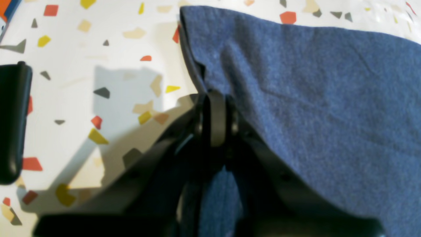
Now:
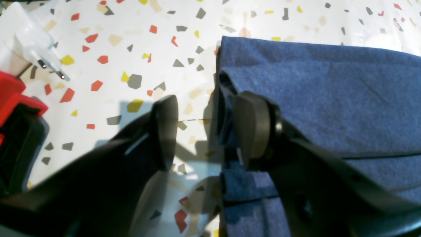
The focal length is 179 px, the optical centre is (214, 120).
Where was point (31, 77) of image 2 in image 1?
out of view
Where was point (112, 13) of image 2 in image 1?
out of view
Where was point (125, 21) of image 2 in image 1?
out of view
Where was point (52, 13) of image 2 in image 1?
out of view
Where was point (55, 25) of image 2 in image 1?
out of view
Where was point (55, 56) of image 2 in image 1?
out of view
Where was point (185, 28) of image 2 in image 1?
out of view
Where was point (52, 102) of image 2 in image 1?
out of view
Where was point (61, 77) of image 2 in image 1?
out of view
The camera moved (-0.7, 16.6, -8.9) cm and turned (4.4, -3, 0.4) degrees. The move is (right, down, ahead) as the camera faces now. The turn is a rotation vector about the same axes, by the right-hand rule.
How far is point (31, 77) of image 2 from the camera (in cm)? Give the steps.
Same point in image 1: out of view, so can't triangulate
Depth by eye ≈ 15.6 cm
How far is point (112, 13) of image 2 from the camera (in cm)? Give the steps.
Same point in image 1: out of view, so can't triangulate
Depth by eye ≈ 17.1 cm
